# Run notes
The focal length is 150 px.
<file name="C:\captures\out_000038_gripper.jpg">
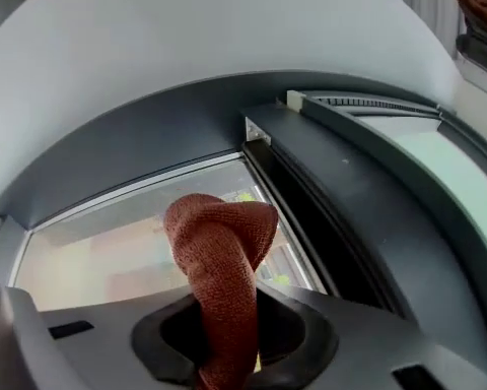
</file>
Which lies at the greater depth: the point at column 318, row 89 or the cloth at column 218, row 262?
the point at column 318, row 89
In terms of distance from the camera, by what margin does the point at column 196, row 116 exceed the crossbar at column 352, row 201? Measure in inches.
about 4.4 inches
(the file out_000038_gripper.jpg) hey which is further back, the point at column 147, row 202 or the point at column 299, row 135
the point at column 147, row 202
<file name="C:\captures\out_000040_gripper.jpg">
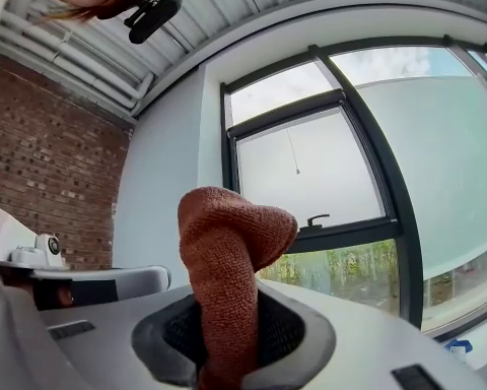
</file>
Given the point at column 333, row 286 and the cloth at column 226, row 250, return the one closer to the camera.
the cloth at column 226, row 250
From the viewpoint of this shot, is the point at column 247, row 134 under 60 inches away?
yes
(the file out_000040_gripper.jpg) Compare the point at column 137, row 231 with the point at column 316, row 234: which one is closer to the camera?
the point at column 316, row 234
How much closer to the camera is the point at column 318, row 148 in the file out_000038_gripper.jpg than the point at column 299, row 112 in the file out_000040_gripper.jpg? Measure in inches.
31.3 inches
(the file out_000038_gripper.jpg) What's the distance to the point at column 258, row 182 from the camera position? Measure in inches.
about 9.0 inches
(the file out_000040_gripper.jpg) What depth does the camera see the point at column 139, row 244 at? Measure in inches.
about 34.3 inches
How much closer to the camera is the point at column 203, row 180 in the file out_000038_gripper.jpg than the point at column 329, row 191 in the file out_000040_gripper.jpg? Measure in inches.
21.3 inches
